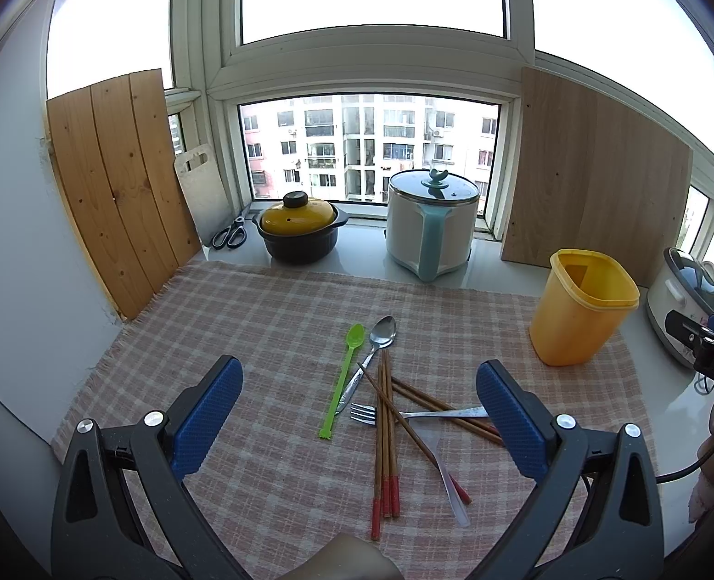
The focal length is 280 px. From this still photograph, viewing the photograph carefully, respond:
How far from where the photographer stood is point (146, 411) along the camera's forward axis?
29.1cm

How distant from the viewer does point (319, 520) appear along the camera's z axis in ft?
0.702

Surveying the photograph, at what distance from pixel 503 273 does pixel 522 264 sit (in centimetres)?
7.1

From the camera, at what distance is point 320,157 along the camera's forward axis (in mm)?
642

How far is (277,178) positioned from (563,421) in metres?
0.775

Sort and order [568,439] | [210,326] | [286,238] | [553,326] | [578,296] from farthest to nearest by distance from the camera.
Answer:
[286,238]
[210,326]
[553,326]
[578,296]
[568,439]

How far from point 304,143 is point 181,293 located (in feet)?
1.480

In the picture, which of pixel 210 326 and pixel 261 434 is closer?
pixel 261 434

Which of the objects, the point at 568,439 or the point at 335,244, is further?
the point at 335,244

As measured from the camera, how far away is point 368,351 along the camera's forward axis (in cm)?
38.6

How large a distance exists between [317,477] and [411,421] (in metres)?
0.125

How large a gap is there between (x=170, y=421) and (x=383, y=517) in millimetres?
255

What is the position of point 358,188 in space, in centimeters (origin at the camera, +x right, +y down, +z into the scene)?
(0.5, -25.3, 67.7)

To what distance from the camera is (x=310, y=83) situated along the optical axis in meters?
0.470

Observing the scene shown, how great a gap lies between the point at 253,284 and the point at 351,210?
0.316 m

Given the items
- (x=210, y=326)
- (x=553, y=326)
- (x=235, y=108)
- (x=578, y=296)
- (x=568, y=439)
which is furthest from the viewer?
(x=235, y=108)

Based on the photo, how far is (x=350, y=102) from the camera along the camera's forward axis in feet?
1.769

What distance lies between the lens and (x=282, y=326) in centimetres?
42.1

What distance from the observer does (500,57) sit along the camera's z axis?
344 millimetres

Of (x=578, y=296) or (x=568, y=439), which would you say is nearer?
(x=568, y=439)

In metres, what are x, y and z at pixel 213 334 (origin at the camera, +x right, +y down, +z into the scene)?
(-0.229, 0.072, 0.407)

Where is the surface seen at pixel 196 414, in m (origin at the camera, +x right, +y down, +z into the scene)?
(-0.050, 0.039, 0.072)

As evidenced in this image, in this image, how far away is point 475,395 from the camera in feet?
1.056
